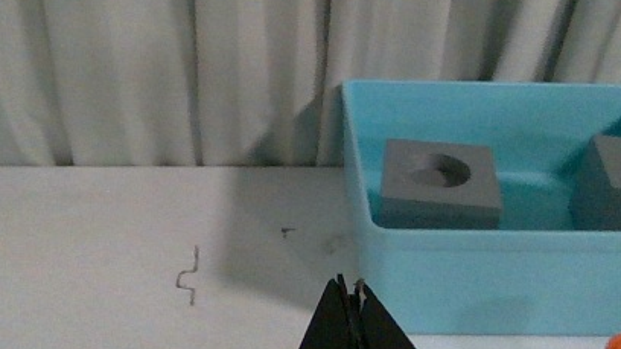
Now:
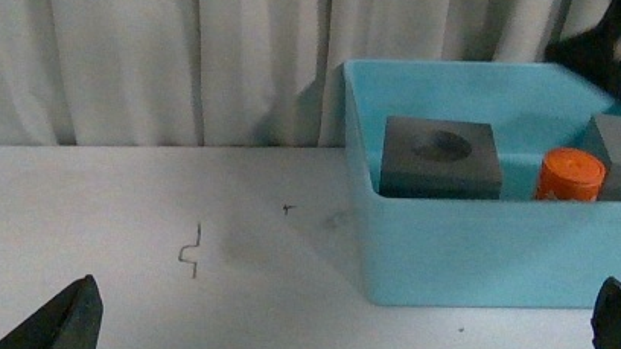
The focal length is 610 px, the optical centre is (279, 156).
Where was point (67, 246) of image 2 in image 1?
[63, 270]
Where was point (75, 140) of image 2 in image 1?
[72, 161]
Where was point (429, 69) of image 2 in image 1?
[429, 87]
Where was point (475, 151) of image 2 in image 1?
[474, 175]
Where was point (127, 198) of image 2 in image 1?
[123, 220]
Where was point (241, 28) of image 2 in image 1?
[238, 47]
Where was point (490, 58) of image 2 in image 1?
[489, 78]
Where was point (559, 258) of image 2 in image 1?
[560, 286]
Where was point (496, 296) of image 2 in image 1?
[497, 323]
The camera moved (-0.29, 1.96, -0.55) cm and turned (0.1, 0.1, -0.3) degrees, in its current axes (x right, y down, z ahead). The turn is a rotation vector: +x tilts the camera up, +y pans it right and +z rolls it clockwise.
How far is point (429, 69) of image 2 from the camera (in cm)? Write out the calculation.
Same point in image 1: (429, 87)
Lens distortion: small
Without the rotation = (429, 87) rotated by (-0.1, -0.1, 0.3) degrees = (428, 89)
Parallax in y = 89 − 69 = 20 px
Pixels from centre = 89 − 156 = -67 px
Depth = (focal length × move down − pixels from centre × move ahead) ÷ parallax = (610 × 1.96 − (-67) × (-0.55)) ÷ 20 = (1195.6 − 36.85) ÷ 20 = 1158.75 ÷ 20 = 57.9 cm
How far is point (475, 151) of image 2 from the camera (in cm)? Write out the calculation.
Same point in image 1: (474, 175)
Lens distortion: small
Without the rotation = (474, 175) rotated by (-0.1, -0.1, 0.3) degrees = (473, 177)
Parallax in y = 177 − 151 = 26 px
Pixels from centre = 177 − 156 = 21 px
Depth = (focal length × move down − pixels from centre × move ahead) ÷ parallax = (610 × 1.96 − 21 × (-0.55)) ÷ 26 = (1195.6 − (-11.55)) ÷ 26 = 1207.15 ÷ 26 = 46.4 cm
